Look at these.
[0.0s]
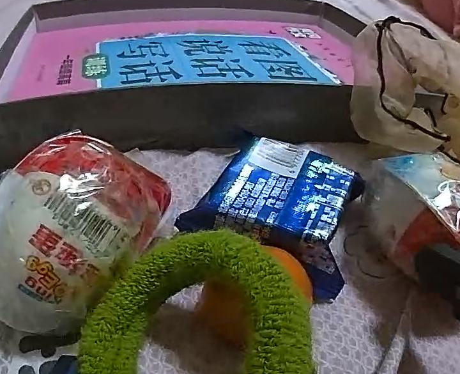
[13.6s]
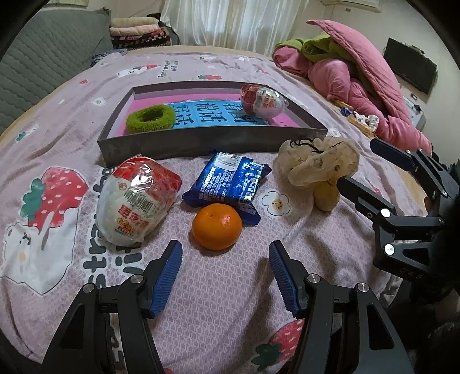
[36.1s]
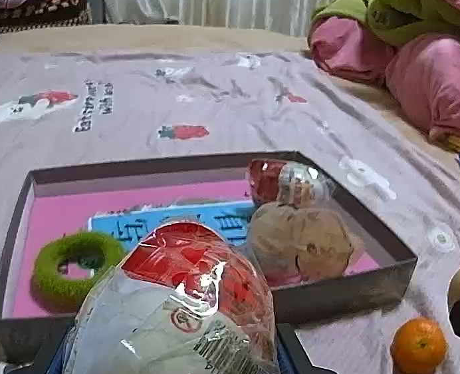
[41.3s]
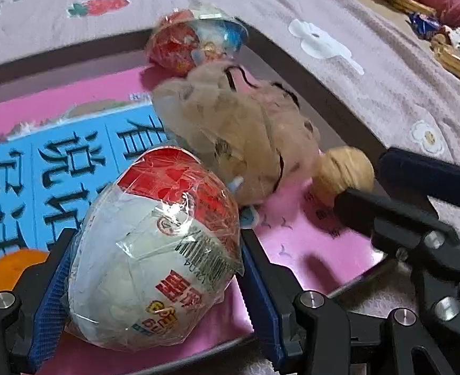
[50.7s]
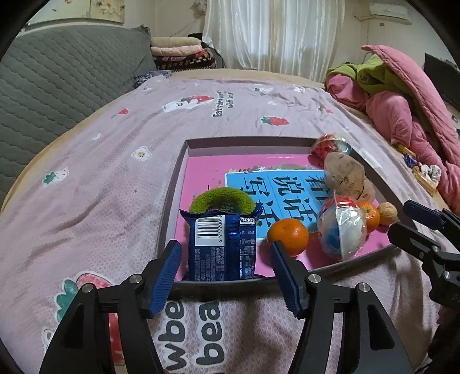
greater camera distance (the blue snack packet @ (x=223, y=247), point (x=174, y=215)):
point (x=174, y=215)
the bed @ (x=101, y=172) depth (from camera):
9 inches
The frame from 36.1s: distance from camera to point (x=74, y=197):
16 inches
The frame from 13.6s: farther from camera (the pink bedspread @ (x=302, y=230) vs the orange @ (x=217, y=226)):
the pink bedspread
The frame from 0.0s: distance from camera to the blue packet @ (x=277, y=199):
6 inches
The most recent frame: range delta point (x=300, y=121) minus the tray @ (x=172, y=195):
9 inches
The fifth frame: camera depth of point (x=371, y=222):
6 inches
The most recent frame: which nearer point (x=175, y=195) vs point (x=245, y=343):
point (x=245, y=343)
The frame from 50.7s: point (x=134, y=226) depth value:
7 inches
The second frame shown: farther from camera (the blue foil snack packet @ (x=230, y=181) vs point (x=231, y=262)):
the blue foil snack packet @ (x=230, y=181)
